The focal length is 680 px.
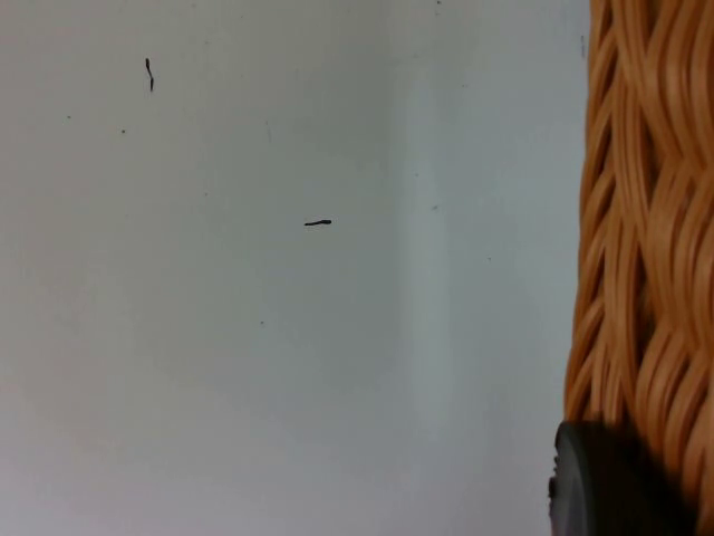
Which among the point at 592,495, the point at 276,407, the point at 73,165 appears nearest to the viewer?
the point at 592,495

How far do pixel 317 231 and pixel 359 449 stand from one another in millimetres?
122

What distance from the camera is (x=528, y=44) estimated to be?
378 millimetres

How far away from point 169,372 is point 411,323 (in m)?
0.13

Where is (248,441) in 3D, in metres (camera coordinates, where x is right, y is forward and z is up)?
(-0.057, 0.348, -0.082)

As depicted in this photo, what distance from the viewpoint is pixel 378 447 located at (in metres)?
0.38

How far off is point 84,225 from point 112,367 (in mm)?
66

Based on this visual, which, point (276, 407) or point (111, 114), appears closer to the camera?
point (111, 114)

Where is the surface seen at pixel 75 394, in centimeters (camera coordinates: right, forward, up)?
(-12.9, 31.1, -5.2)

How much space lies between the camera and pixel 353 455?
0.37 m

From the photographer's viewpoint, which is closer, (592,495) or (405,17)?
(592,495)

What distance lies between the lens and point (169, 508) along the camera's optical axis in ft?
1.10

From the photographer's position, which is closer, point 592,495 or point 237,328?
point 592,495

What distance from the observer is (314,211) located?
0.34m

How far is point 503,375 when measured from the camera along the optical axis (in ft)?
1.33

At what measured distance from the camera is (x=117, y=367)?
317 millimetres

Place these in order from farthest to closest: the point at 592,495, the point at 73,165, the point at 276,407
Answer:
the point at 276,407, the point at 73,165, the point at 592,495

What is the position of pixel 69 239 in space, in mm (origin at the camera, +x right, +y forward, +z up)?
(-127, 301, 18)

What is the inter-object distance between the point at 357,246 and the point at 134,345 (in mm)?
120

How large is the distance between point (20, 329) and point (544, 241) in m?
0.28

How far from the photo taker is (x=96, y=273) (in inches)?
12.10

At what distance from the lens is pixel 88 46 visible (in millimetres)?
292

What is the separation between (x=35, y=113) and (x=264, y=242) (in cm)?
11.3
